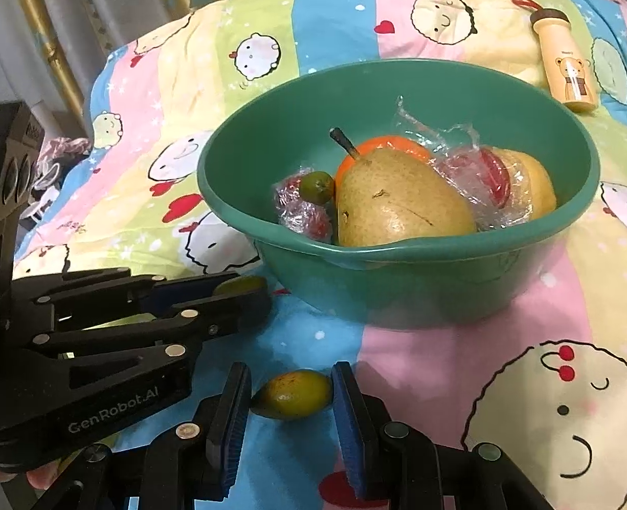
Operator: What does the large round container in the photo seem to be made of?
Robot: It seems to be made of plastic.
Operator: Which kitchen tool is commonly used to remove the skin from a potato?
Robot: A vegetable peeler
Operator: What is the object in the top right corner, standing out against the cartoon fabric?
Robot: A bottle with a bear picture
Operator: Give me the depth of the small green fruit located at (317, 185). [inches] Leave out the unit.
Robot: 6.5
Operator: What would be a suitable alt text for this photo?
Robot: Black robotic grippers handle small fruits beside a bowl of fruit on a colorful cartoon-print cloth.
